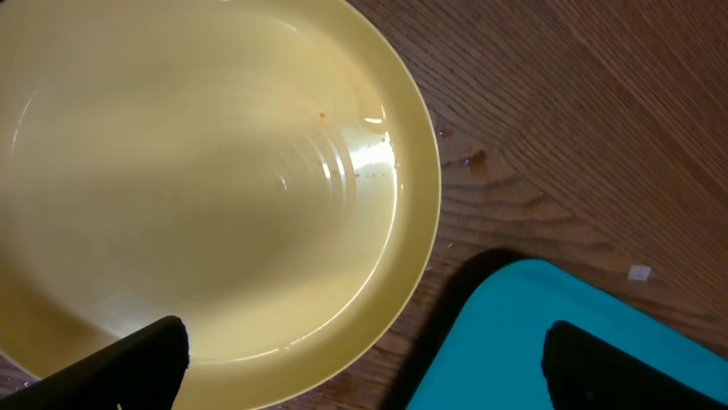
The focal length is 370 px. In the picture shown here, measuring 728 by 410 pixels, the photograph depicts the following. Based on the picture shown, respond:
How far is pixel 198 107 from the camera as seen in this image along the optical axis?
0.161m

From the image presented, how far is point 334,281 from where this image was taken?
19.5cm

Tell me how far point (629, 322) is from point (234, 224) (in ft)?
1.034

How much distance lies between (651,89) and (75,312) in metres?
0.366

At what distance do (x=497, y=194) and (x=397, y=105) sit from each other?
0.307 ft

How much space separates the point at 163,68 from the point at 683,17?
330mm

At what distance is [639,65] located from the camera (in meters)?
0.250

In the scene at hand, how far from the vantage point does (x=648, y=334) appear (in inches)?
12.24

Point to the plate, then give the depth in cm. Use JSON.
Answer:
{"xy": [205, 171], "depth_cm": 16.7}

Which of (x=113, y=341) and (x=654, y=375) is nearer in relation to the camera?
(x=654, y=375)

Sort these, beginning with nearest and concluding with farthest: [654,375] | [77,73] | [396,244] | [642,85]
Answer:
1. [654,375]
2. [77,73]
3. [396,244]
4. [642,85]

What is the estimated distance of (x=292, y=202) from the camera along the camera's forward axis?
0.601 ft

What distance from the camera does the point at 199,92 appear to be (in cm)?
16.0

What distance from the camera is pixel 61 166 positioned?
5.85 inches

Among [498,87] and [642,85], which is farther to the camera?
[642,85]

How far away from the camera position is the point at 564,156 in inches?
9.59

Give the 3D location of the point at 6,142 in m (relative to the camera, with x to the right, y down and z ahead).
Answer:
(-0.139, -0.024, 0.141)

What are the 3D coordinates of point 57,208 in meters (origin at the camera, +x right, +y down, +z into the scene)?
(-0.127, 0.001, 0.150)
